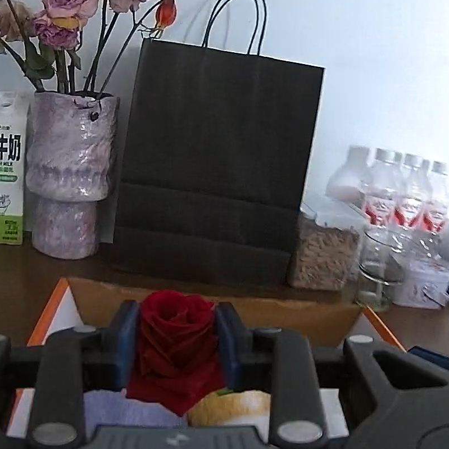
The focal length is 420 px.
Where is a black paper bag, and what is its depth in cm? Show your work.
Position in the image: (221, 127)
Edge pixels: (129, 120), (309, 150)
Apparent size = sqrt((309 - 129)**2 + (150 - 120)**2) = 182 px
Physical size ~ 25.1 cm
Distance from the camera = focal length * physical size / apparent size = 420 * 25.1 / 182 = 57.9 cm
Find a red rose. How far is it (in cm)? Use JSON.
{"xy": [177, 363], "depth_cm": 13.2}
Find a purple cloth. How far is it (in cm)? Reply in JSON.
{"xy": [105, 406], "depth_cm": 28.1}
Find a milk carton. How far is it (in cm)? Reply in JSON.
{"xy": [3, 122], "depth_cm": 57.6}
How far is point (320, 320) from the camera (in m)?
0.433
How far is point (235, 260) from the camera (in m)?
0.604
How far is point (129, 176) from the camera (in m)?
0.581
